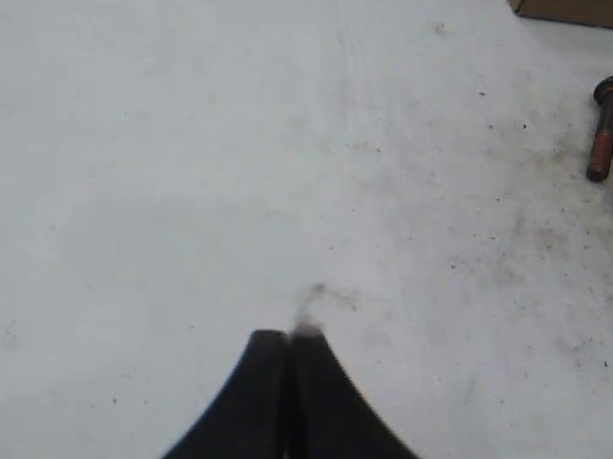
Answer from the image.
Q1. Which one's further back, the spot at 502,166 or the spot at 190,447?
A1. the spot at 502,166

Q2. Tell me the distance between the camera and the spot at 588,118. Answer in meters.
A2. approx. 0.339 m

Q3. Which is nearer to us in this shot, the spot at 403,415 or the spot at 365,177?
A3. the spot at 403,415

Q4. Which one's nearer, the spot at 468,156 or the spot at 42,265?
A4. the spot at 42,265

